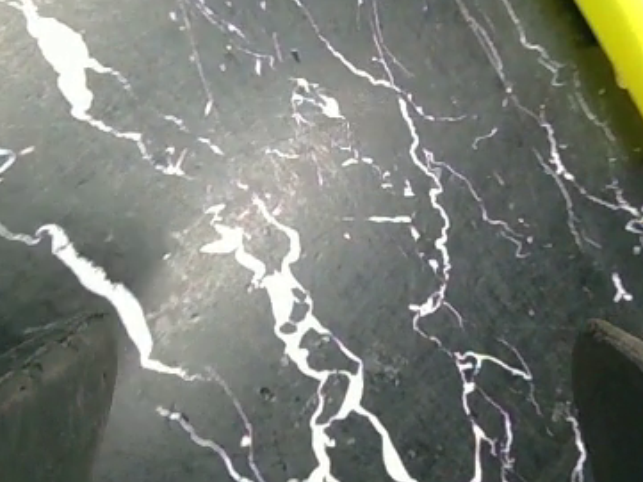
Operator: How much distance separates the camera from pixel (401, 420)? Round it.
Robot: Pixel (401, 420) appears at a camera distance of 0.28 metres.
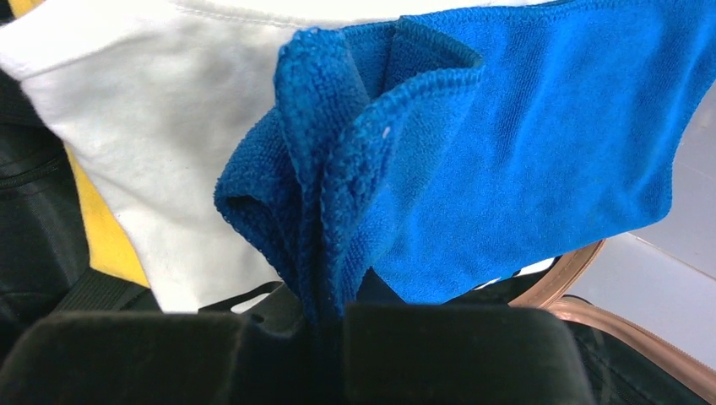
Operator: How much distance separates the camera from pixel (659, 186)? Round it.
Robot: Pixel (659, 186) appears at a camera distance of 0.23 metres.
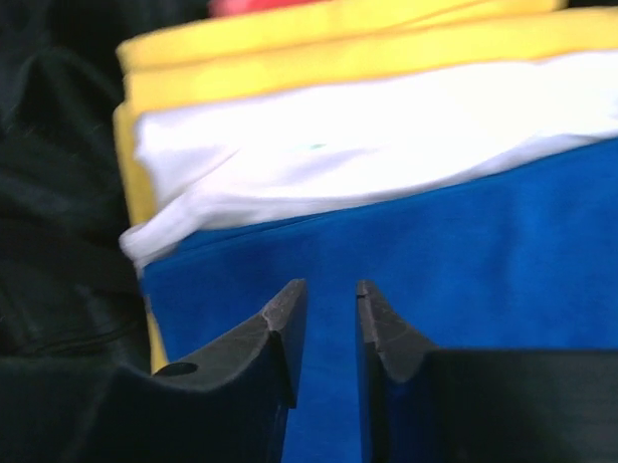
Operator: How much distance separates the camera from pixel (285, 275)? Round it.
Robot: Pixel (285, 275) appears at a camera distance of 0.19 metres.
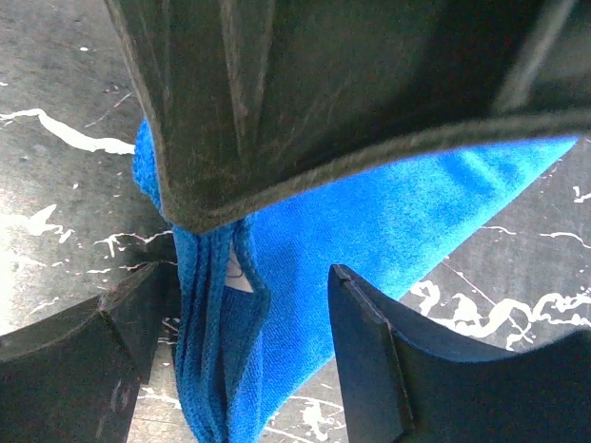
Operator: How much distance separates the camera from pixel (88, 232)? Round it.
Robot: Pixel (88, 232) appears at a camera distance of 0.16 metres.
